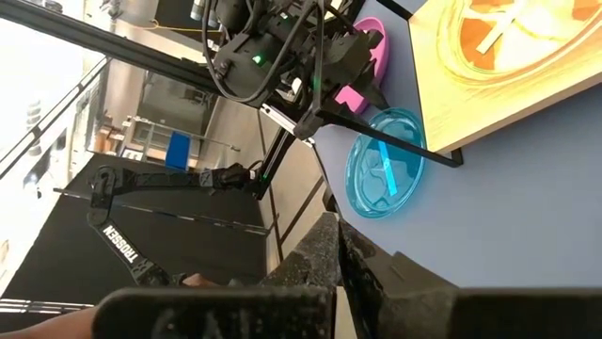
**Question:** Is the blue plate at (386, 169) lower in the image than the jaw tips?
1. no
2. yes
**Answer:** 1

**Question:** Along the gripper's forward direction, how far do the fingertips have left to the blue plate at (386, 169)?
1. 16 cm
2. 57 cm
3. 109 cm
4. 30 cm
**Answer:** 4

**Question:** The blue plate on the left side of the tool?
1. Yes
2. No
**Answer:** 2

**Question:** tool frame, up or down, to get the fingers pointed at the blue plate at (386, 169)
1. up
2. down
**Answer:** 2

